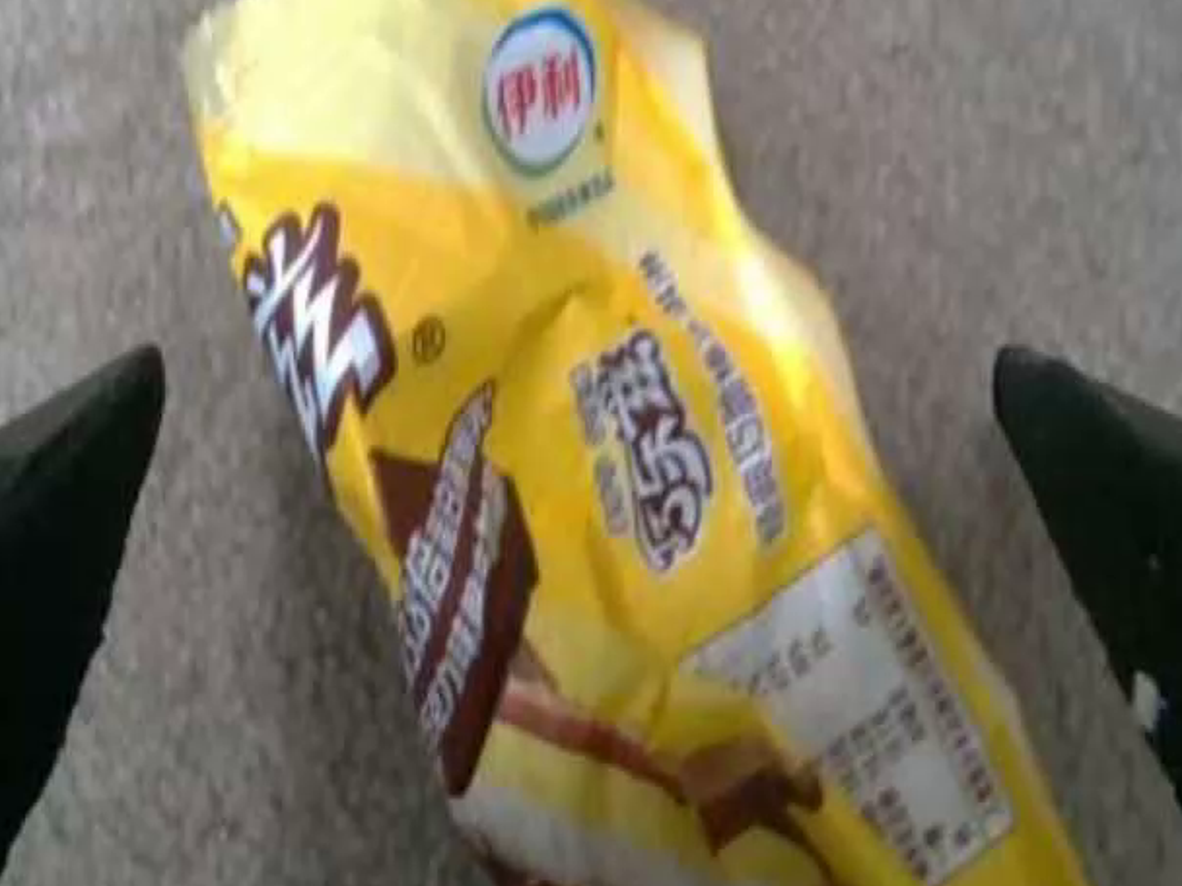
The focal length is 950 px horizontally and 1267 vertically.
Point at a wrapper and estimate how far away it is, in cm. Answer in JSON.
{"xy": [619, 486], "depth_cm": 12.3}
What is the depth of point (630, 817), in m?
0.11
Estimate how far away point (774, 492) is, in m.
0.13
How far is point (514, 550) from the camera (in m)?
0.11
